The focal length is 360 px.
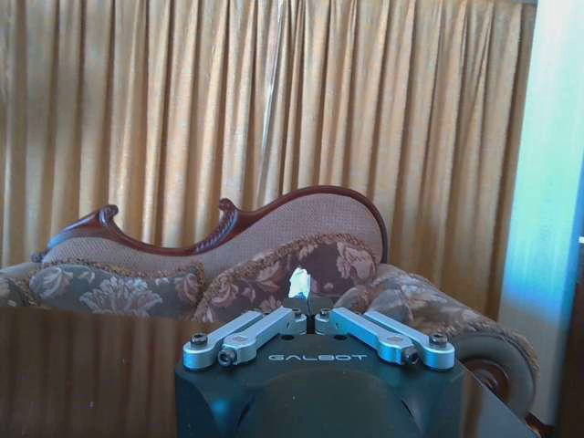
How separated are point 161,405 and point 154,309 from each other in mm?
1194

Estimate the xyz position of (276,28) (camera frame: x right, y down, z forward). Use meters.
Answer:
(-0.081, -1.192, 2.198)

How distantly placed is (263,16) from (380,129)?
101.1 cm

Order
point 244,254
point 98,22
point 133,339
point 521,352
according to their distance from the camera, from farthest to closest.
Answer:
point 98,22, point 244,254, point 521,352, point 133,339

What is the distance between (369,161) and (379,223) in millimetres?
685

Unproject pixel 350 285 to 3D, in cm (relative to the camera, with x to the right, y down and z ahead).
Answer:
(25.3, 26.2, 146.4)

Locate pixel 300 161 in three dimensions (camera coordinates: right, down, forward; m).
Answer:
(0.075, -0.383, 2.314)

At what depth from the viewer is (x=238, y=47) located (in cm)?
220.0

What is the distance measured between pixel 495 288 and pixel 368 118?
4.630 feet

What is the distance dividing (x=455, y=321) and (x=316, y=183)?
1.500 metres

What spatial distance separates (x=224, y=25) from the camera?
7.182 ft

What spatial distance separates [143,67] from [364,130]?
144.6 centimetres

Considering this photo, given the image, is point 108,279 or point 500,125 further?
point 500,125

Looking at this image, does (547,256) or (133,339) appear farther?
(547,256)

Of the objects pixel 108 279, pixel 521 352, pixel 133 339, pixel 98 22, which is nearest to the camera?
pixel 133 339

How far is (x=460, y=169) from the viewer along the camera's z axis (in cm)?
235.8

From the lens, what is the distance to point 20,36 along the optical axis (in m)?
2.137

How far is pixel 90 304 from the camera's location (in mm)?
1427

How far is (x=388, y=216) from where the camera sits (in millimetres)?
2345

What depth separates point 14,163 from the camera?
2181 millimetres

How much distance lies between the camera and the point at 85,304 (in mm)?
1421

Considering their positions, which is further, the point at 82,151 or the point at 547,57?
the point at 82,151

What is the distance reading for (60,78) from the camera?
216.8 cm
